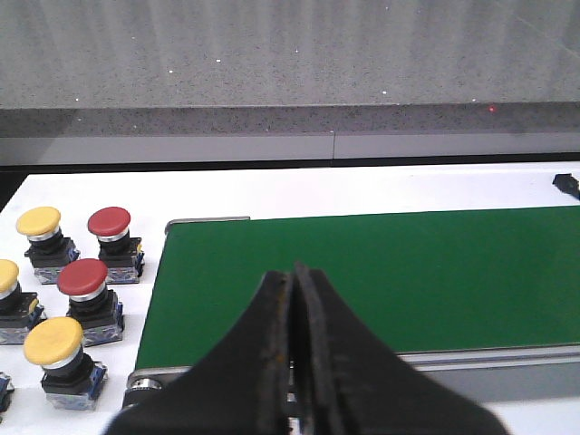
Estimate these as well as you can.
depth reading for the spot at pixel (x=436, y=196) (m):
0.560
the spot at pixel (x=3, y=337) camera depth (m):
0.387
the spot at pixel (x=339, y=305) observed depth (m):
0.096
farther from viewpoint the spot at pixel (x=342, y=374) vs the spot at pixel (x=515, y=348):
spot at pixel (x=515, y=348)
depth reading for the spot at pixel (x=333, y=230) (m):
0.409
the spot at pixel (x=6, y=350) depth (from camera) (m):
0.390
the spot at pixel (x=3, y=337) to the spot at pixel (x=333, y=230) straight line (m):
0.302
